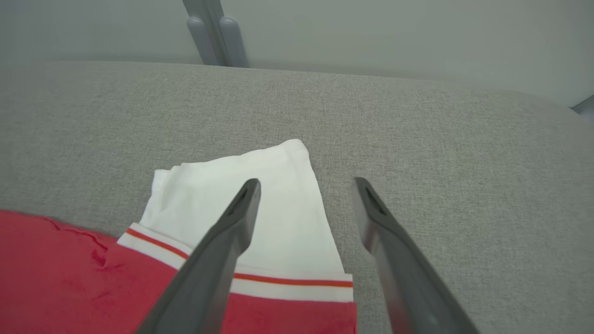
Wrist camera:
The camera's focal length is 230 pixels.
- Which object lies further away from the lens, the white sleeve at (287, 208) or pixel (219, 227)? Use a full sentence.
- Of the white sleeve at (287, 208) and pixel (219, 227), the camera is farther from the white sleeve at (287, 208).
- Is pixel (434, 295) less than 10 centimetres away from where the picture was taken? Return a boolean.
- true
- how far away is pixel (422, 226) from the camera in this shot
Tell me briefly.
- Looking through the camera, pixel (422, 226) is about 18.4 centimetres away.
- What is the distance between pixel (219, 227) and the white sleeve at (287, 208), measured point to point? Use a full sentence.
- The Euclidean distance from pixel (219, 227) to the white sleeve at (287, 208) measures 10.7 centimetres.
